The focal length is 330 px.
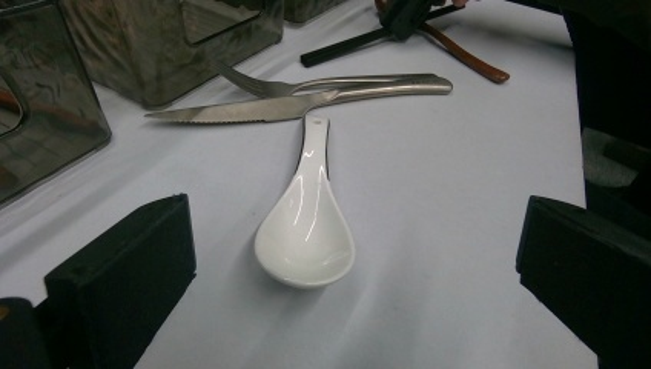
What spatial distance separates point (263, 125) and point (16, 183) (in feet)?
0.420

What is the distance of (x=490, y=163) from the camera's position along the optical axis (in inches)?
8.78

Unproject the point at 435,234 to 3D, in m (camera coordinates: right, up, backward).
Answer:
(0.058, -0.026, -0.177)

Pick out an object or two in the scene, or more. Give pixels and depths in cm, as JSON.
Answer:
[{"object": "white ceramic spoon", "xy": [304, 231], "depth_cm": 15.4}]

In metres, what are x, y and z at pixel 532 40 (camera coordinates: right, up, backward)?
(0.240, 0.167, -0.384)

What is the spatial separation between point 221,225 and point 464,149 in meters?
0.166

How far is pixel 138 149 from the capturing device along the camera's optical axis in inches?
7.50

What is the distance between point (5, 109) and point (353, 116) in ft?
0.610

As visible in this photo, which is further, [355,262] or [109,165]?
[109,165]

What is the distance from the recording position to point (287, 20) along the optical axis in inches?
12.97

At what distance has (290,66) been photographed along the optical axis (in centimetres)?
27.4

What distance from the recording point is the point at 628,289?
0.061m

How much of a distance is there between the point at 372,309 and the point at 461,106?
0.624 ft

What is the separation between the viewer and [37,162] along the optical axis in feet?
0.523

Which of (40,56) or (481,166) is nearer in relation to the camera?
(40,56)

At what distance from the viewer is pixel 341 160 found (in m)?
0.206

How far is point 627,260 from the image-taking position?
6.1 centimetres

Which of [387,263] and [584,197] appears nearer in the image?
[387,263]
